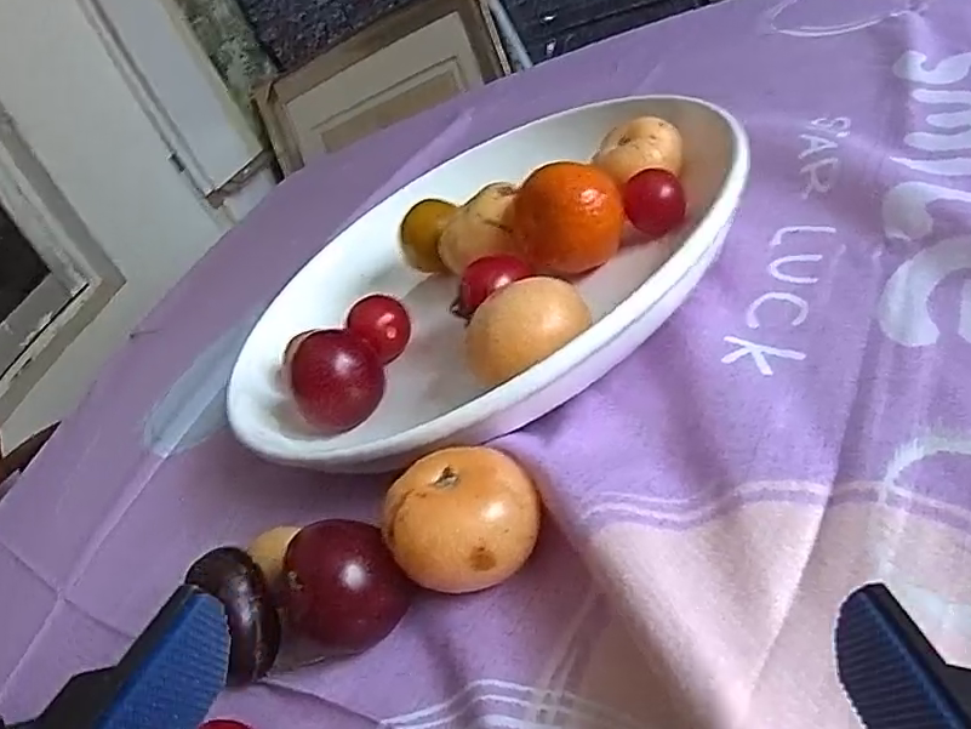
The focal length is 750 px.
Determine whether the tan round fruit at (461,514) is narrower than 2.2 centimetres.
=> no
